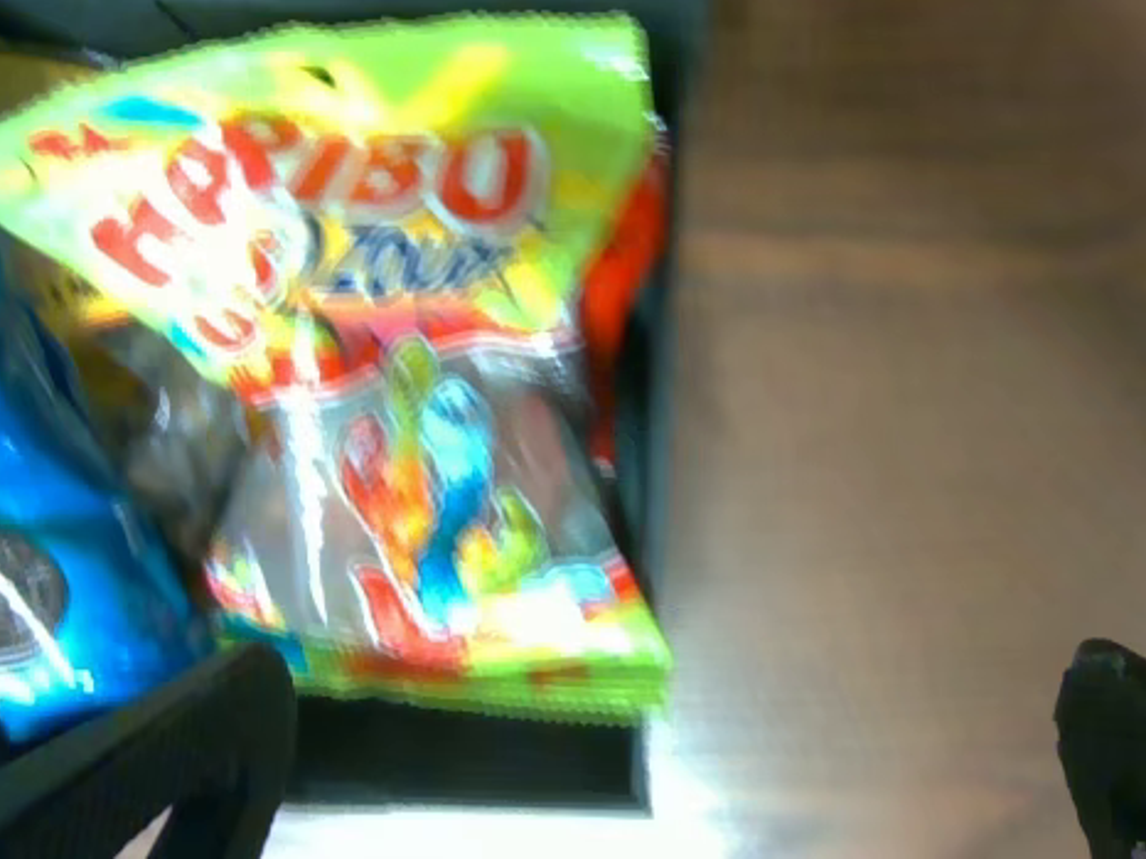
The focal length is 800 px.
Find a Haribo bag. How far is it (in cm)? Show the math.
Position in the image: (330, 193)
Opposite edges: (276, 32), (290, 647)
Apparent size = √((290 - 276)² + (647 - 32)²) = 615 px
Actual size ≈ 13.1 cm
Depth = focal length × actual size / apparent size = 800 × 13.1 / 615 = 17.0 cm
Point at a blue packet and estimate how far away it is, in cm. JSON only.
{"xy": [30, 550], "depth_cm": 16.9}
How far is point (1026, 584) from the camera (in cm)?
27.4
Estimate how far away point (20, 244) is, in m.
0.170
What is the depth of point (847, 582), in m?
0.270
